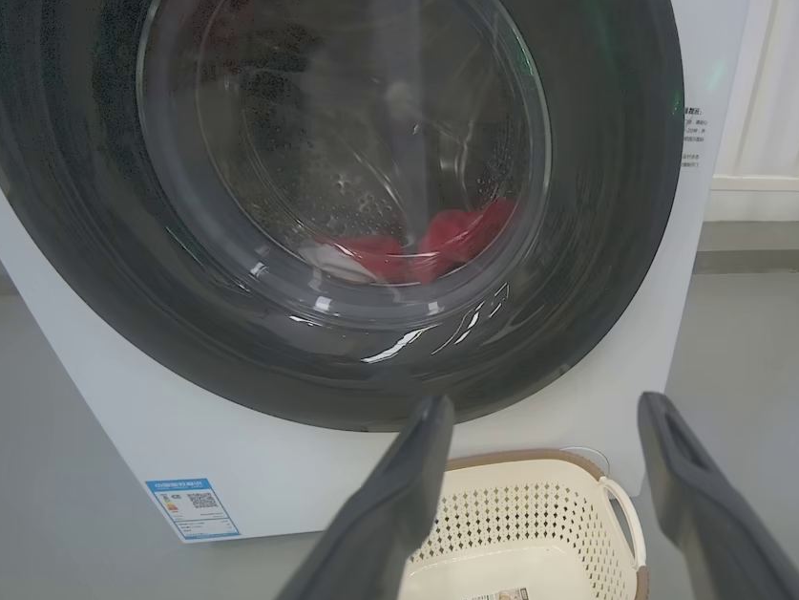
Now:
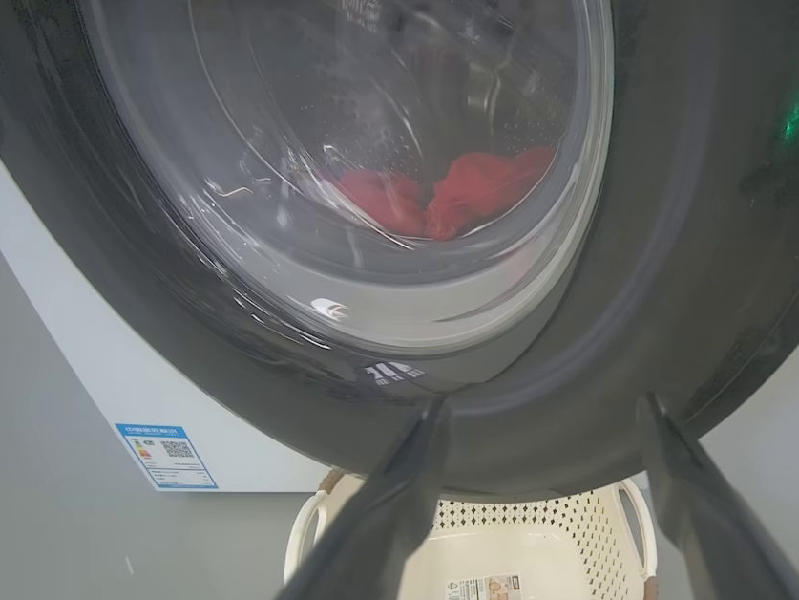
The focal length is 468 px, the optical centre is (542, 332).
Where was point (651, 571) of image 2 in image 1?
[641, 562]
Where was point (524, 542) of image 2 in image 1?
[530, 557]
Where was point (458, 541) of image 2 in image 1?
[468, 563]
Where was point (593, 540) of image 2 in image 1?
[591, 546]
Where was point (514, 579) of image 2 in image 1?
[522, 591]
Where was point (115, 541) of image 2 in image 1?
[149, 594]
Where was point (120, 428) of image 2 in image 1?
[150, 485]
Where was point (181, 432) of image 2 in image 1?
[206, 483]
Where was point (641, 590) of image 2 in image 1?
[634, 580]
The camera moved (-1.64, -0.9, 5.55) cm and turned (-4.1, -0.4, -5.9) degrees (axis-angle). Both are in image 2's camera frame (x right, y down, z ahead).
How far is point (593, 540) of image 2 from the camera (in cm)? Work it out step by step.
Same point in image 1: (591, 546)
Lens distortion: small
Without the rotation = (591, 546) rotated by (4.1, 0.4, 5.9) degrees = (573, 511)
Shift in y = 511 - 540 = -29 px
Pixels from centre = 511 - 332 = 179 px
Depth = (focal length * move down - pixels from centre * move ahead) / shift = (468 * (-0.9) - 179 * 5.55) / (-29) = (-421.2 - 993.45) / (-29) = -1414.65 / (-29) = 48.8 cm
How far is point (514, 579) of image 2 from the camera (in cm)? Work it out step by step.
Same point in image 1: (522, 591)
Lens distortion: small
Without the rotation = (522, 591) rotated by (4.1, 0.4, 5.9) degrees = (502, 546)
Shift in y = 546 - 579 = -33 px
Pixels from centre = 546 - 332 = 214 px
Depth = (focal length * move down - pixels from centre * move ahead) / shift = (468 * (-0.9) - 214 * 5.55) / (-33) = (-421.2 - 1187.7) / (-33) = -1608.9 / (-33) = 48.8 cm
